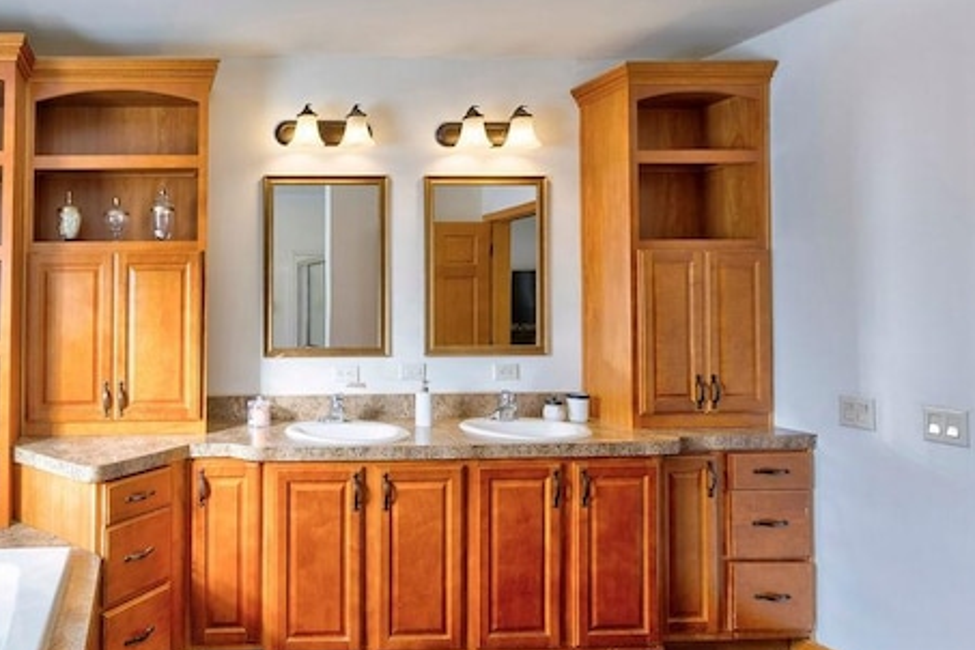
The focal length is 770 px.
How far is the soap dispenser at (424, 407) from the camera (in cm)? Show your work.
Edge pixels: (423, 381), (423, 428)
Actual size ≈ 20.6 cm
Size in the image = 428 - 381 = 47 px
Distance = focal length × actual size / size in the image = 770 × 20.6 / 47 = 337.5 cm
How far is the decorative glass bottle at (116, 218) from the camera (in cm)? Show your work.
Edge pixels: (116, 196), (116, 239)
Actual size ≈ 17.9 cm
Size in the image = 239 - 196 = 43 px
Distance = focal length × actual size / size in the image = 770 × 17.9 / 43 = 320.5 cm
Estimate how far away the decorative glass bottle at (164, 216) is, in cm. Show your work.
Edge pixels: (162, 186), (162, 240)
Actual size ≈ 22.8 cm
Size in the image = 240 - 186 = 54 px
Distance = focal length × actual size / size in the image = 770 × 22.8 / 54 = 325.1 cm
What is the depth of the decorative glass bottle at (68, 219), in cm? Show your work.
Edge pixels: (69, 191), (69, 240)
Actual size ≈ 19.9 cm
Size in the image = 240 - 191 = 49 px
Distance = focal length × actual size / size in the image = 770 × 19.9 / 49 = 312.7 cm
